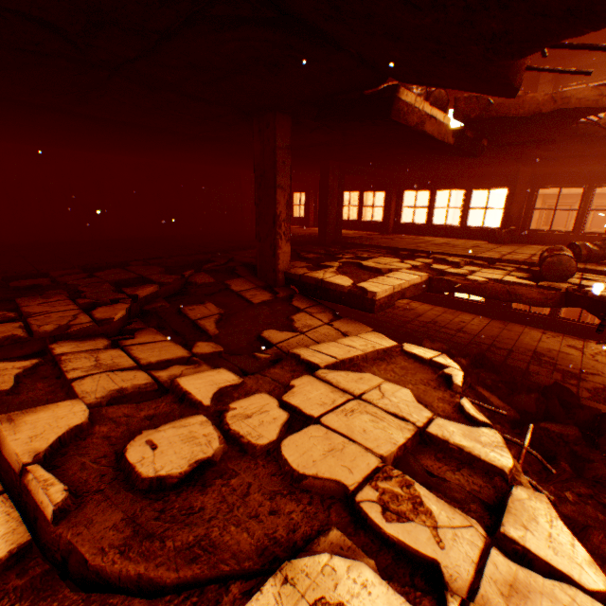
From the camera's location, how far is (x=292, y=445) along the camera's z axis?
6.06 feet

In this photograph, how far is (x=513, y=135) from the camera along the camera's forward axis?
20.3 ft

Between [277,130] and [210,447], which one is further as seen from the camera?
[277,130]

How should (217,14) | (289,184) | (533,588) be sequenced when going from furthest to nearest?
(289,184)
(217,14)
(533,588)

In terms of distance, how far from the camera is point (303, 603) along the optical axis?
103 centimetres

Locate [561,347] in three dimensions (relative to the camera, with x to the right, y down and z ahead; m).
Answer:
(8.32, 1.44, 9.73)

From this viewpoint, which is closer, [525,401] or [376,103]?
[376,103]

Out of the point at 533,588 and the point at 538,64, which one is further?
the point at 538,64

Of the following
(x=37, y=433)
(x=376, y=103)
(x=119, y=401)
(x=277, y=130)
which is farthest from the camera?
(x=277, y=130)

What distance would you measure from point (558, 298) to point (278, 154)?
552cm

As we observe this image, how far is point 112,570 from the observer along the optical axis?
1.14 metres

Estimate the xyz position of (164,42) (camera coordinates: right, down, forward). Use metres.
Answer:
(-1.36, -2.56, 2.97)

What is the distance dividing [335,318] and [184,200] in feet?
31.3

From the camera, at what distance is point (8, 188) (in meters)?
8.34

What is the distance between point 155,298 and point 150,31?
326cm

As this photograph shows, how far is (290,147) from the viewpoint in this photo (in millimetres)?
5379

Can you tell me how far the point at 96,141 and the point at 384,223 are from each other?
11215mm

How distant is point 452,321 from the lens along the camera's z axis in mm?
11844

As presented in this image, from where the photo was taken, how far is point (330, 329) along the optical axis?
186 inches

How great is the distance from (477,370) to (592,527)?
322 centimetres

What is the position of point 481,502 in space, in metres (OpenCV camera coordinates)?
(1.02, 1.14, 1.73)

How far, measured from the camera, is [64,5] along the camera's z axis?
7.64 feet

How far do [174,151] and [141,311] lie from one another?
21.7ft
